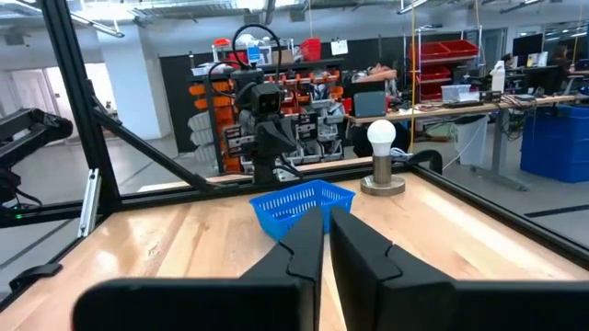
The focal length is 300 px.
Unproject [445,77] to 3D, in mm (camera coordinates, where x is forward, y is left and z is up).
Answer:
(3576, -1802, 1074)

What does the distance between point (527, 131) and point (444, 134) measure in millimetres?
964

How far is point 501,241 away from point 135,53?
5.17m

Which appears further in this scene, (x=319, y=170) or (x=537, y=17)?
(x=537, y=17)

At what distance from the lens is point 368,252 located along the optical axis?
0.228 ft

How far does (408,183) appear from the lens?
0.68 m

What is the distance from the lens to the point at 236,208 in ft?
2.10

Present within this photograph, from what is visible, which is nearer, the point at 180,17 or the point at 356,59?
the point at 356,59

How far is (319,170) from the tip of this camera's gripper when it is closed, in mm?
665

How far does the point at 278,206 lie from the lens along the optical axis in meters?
0.55

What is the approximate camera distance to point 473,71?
3.48 metres

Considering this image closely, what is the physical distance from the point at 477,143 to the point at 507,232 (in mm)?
2789

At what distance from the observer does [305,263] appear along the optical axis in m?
0.07

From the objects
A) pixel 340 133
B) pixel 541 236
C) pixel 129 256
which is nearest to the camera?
pixel 541 236

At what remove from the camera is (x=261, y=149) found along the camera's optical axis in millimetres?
540

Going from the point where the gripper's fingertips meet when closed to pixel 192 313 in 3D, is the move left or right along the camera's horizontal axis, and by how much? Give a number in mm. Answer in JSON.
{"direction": "left", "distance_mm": 23}

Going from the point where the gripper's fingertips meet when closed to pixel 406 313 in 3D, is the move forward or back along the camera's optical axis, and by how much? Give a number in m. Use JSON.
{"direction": "back", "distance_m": 0.062}

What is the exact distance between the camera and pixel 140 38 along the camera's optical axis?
4441 millimetres

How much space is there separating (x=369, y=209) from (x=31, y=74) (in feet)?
17.55

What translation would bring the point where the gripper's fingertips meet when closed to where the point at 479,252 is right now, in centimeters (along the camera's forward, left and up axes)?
(30.0, -24.2, -9.9)

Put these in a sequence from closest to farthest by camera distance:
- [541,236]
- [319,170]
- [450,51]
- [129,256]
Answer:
1. [541,236]
2. [129,256]
3. [319,170]
4. [450,51]

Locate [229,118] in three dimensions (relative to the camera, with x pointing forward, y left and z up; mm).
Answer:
(2549, 565, 416)

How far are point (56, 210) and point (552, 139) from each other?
321.5 centimetres

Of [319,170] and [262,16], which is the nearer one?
[319,170]

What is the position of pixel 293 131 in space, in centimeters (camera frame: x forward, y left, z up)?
(52.5, 0.5, 6.3)

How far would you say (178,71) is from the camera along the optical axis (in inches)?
137.72

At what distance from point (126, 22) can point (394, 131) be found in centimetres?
505.5
